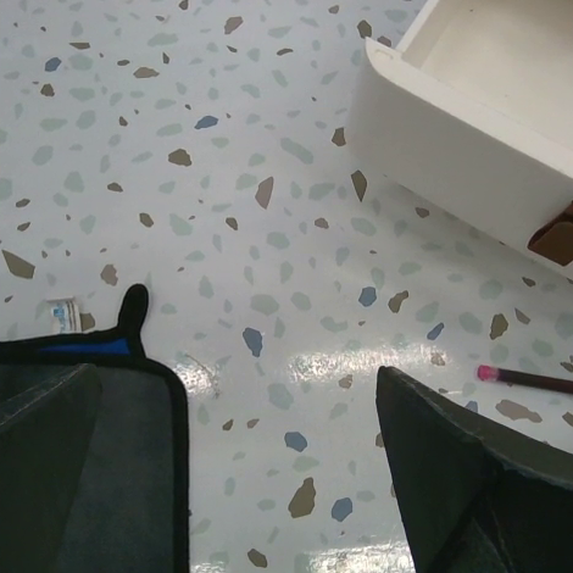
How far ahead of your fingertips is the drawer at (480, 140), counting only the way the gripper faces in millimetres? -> It's 123 mm.
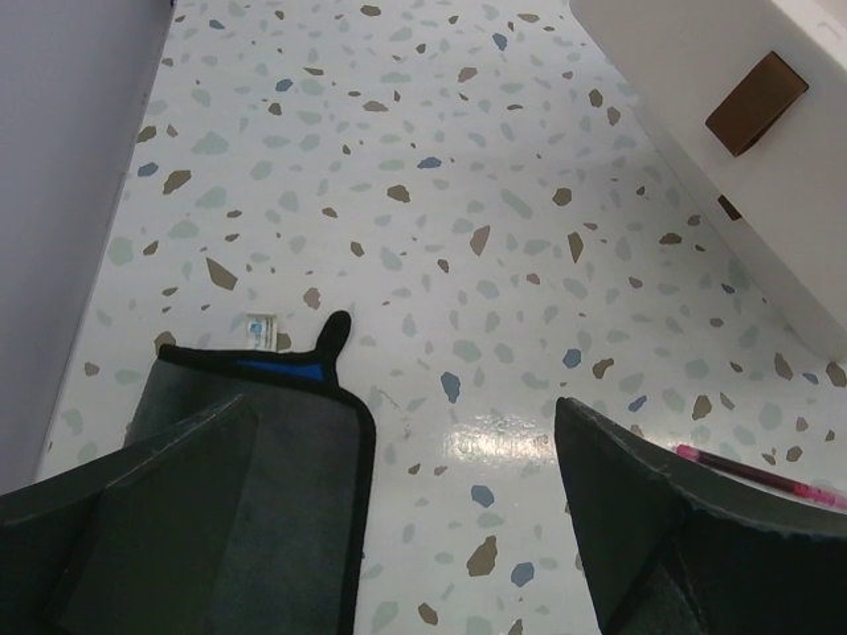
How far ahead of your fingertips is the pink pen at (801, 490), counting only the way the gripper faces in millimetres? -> It's 59 mm.
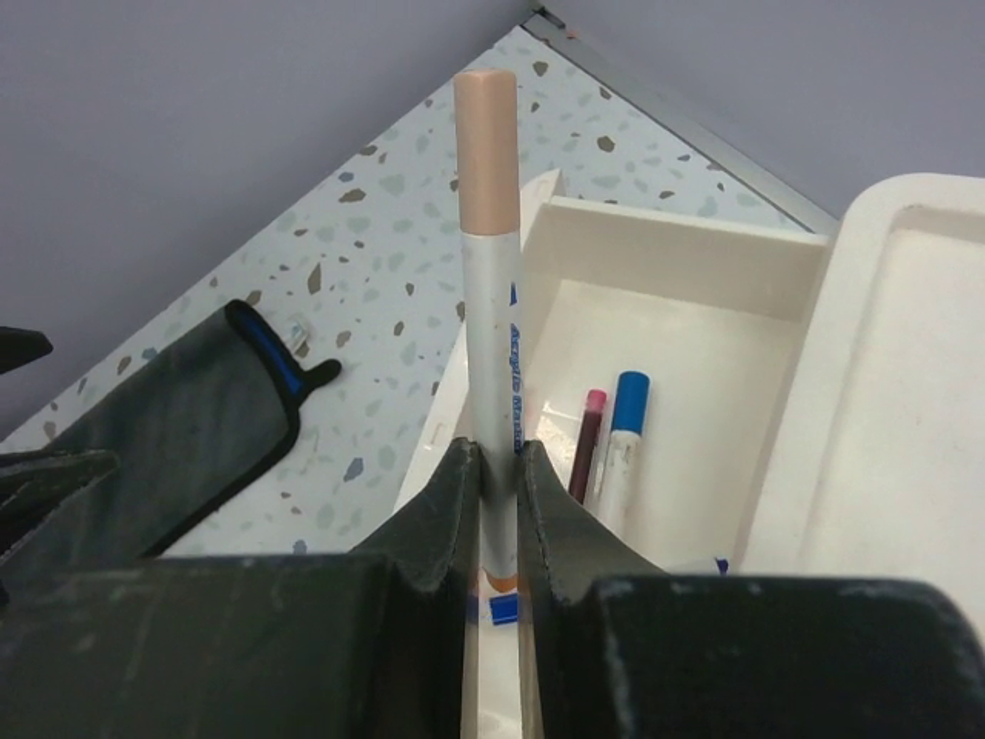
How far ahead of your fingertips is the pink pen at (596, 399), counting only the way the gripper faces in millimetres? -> It's 100 mm.
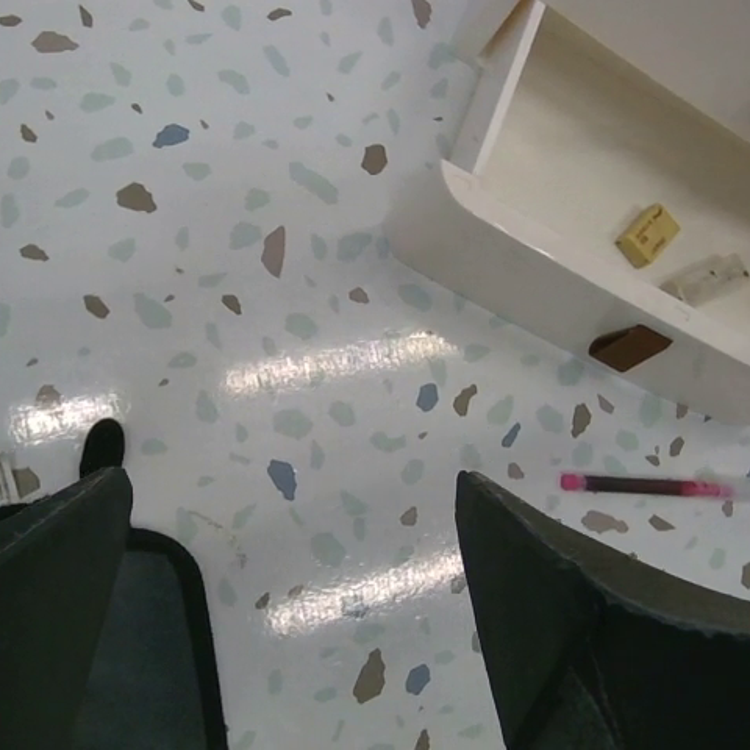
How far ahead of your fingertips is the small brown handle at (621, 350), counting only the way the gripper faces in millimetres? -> It's 136 mm.
